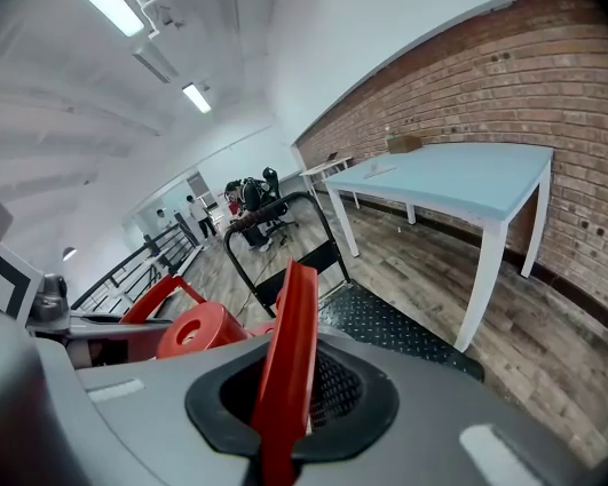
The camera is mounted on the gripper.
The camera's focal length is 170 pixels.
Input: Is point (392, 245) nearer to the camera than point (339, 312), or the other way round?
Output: point (339, 312)
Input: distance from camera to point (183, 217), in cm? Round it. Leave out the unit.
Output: 438
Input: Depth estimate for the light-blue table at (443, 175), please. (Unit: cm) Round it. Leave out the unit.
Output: 50
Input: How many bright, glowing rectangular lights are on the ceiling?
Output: There are two glowing rectangular lights on the ceiling.
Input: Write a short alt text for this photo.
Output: Tilted wide-angle view of a wood-floored workspace
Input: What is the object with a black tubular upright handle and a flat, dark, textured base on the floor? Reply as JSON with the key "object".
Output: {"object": "platform cart"}
